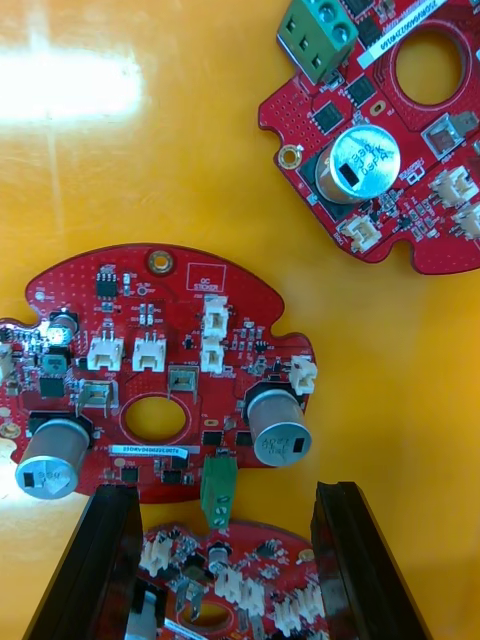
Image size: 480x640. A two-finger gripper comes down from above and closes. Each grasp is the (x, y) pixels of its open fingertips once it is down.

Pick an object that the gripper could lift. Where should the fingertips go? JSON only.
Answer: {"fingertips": [[126, 301], [132, 393]]}

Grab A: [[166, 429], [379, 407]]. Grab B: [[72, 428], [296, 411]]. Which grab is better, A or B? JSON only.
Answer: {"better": "A", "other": "blocked"}

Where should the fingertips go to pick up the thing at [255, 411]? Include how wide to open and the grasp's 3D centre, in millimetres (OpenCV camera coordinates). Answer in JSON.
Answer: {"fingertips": [[171, 395], [369, 415]], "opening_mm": 61, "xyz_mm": [13, 28, 115]}

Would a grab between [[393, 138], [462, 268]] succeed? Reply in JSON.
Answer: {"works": false, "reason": "finger_hits_object"}

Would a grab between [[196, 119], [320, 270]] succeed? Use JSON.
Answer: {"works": false, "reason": "misses"}

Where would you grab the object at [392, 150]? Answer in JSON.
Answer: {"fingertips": [[308, 104], [378, 240]]}

